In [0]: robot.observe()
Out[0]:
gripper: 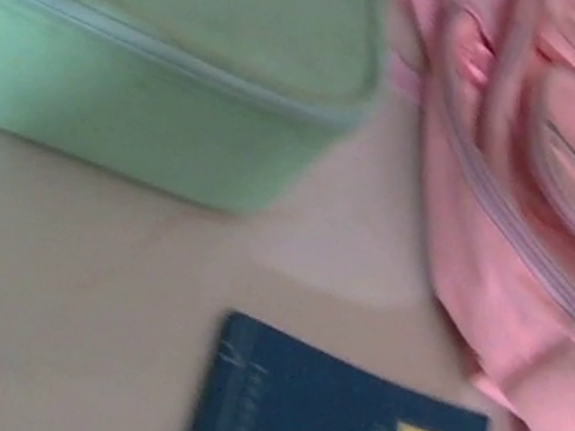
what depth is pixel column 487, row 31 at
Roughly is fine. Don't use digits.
four hundred thirty-two millimetres
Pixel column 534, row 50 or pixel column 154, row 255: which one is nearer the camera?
pixel column 154, row 255
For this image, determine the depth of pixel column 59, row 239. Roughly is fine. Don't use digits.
two hundred sixty-six millimetres
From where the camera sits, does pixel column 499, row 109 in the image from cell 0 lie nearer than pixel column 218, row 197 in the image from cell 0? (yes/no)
no
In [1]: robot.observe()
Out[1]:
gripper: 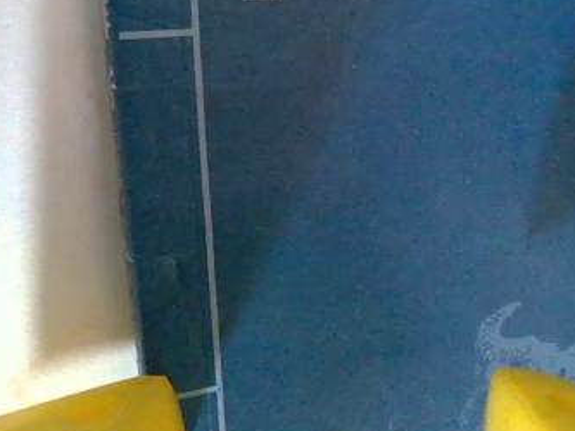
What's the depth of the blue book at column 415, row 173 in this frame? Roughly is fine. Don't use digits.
ninety-four millimetres
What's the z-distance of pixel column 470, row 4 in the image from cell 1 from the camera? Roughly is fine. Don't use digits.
eighty-nine millimetres
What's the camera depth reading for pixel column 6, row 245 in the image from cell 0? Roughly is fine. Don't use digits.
two hundred fifty-four millimetres
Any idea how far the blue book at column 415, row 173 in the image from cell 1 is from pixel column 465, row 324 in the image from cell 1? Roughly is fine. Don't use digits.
twenty-six millimetres
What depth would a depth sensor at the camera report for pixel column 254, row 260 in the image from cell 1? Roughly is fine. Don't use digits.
ninety-four millimetres
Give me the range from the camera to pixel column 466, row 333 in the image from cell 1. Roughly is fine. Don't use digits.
one hundred four millimetres
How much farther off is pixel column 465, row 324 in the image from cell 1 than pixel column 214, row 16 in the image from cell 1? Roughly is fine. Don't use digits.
twenty millimetres
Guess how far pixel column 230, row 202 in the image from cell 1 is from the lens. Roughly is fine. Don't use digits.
ninety-one millimetres
